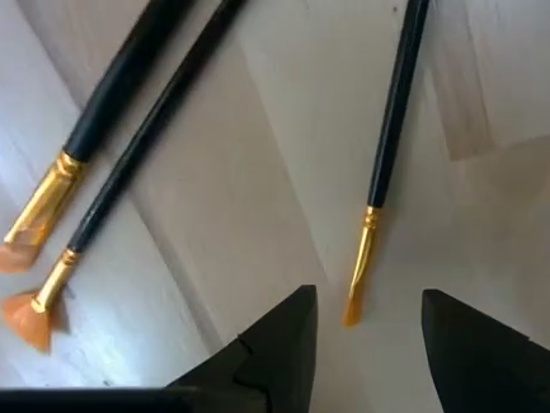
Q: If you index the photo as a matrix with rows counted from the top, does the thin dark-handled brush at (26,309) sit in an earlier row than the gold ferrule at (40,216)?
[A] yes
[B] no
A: [B] no
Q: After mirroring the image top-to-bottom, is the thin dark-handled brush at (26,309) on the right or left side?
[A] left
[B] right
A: [A] left
